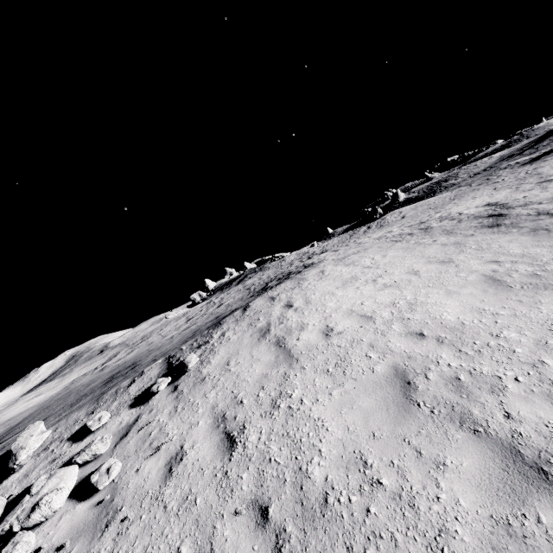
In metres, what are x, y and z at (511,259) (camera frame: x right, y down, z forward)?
(6.36, -0.46, 7.49)

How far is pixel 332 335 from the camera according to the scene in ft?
21.9

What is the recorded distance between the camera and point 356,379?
5.05 metres

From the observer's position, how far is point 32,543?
4.28 metres

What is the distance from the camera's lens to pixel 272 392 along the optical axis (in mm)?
5516

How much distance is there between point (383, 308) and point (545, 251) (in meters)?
4.69

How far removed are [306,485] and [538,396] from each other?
10.7 feet

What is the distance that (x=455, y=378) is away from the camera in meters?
4.32

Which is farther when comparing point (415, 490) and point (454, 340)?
point (454, 340)

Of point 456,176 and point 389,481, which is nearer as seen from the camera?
point 389,481

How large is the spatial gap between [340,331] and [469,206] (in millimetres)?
17152

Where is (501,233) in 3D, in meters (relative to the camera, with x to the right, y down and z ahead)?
(8.02, -1.52, 9.85)

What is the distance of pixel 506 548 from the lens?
2.48 m

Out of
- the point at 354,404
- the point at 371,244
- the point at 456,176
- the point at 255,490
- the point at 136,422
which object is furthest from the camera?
the point at 456,176

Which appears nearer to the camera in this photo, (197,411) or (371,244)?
(197,411)

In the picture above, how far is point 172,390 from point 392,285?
6.91 m

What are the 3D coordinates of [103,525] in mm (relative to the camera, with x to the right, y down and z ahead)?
(-2636, 3793, 4207)

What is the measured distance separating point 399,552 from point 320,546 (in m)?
0.81

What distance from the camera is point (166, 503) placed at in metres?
4.15

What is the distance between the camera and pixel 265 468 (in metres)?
4.06

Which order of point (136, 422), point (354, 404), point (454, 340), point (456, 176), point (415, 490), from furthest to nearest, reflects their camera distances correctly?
1. point (456, 176)
2. point (136, 422)
3. point (454, 340)
4. point (354, 404)
5. point (415, 490)

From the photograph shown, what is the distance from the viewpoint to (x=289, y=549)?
3076 mm

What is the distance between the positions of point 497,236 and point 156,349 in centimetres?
1576
